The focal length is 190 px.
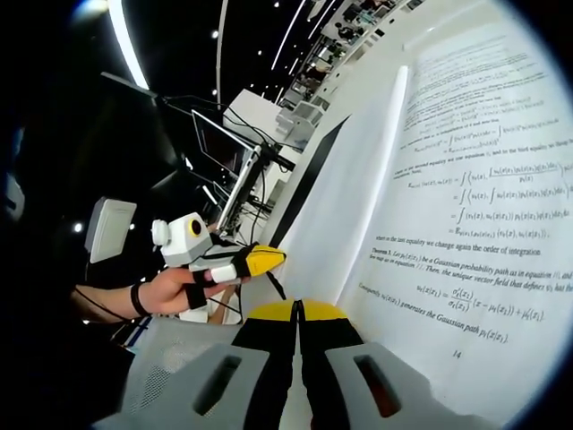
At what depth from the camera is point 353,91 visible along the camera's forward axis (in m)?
0.40

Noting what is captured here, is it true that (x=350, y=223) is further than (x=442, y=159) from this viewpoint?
Yes

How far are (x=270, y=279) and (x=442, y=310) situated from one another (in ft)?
0.78

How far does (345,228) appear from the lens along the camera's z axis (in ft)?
0.47

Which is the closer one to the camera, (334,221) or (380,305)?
(380,305)

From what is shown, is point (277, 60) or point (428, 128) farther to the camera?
point (277, 60)

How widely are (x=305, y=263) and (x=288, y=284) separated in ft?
0.11

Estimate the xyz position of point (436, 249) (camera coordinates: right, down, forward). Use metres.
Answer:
(0.058, 0.013, 0.061)

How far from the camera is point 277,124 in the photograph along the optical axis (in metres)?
4.06

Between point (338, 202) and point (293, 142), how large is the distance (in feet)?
13.78

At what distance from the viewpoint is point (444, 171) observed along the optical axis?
0.230 ft

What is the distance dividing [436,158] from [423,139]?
0.077 feet

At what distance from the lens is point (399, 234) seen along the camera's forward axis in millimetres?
86

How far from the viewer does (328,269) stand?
136 mm

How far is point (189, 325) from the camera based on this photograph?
252mm

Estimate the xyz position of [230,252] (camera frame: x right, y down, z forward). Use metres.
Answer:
(-0.095, 0.050, 0.268)

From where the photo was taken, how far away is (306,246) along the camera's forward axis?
198 mm

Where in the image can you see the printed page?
(474, 206)
